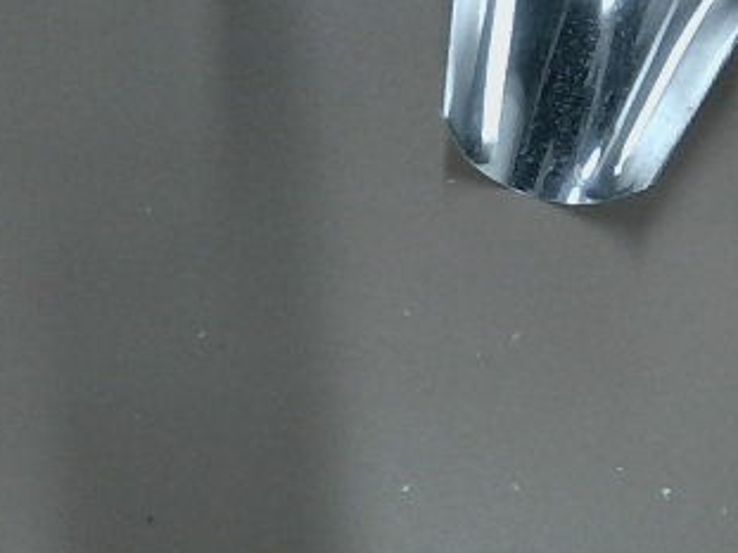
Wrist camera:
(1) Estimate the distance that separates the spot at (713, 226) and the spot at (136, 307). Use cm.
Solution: 18.8cm.
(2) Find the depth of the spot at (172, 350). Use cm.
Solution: 36.0cm.
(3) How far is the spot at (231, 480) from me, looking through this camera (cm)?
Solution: 36.0cm.
